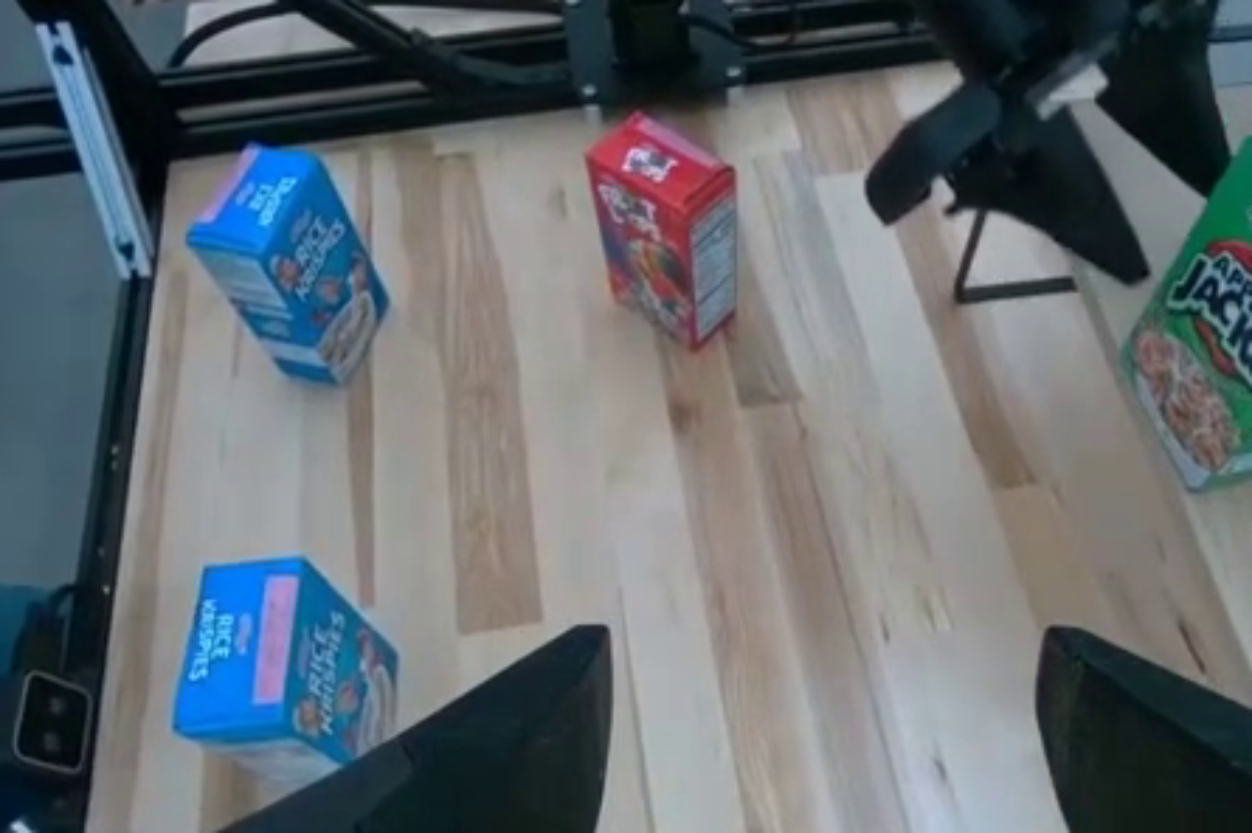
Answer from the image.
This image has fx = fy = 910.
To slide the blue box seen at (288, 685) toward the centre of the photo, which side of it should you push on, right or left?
Left
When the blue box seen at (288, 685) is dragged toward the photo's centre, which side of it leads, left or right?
Right
